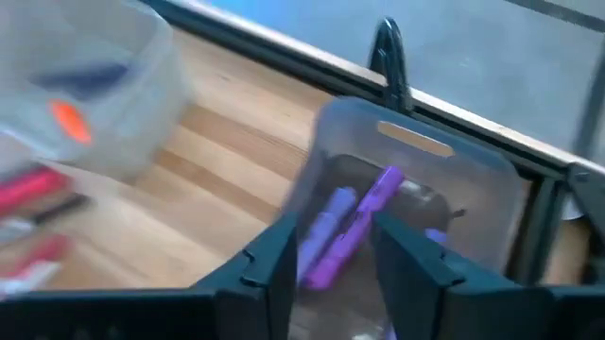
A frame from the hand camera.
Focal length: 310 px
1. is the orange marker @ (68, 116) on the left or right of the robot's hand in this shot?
left
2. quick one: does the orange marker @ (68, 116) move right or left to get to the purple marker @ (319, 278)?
right
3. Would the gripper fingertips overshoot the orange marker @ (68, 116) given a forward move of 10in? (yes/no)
yes
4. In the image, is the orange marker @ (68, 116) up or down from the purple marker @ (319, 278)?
up
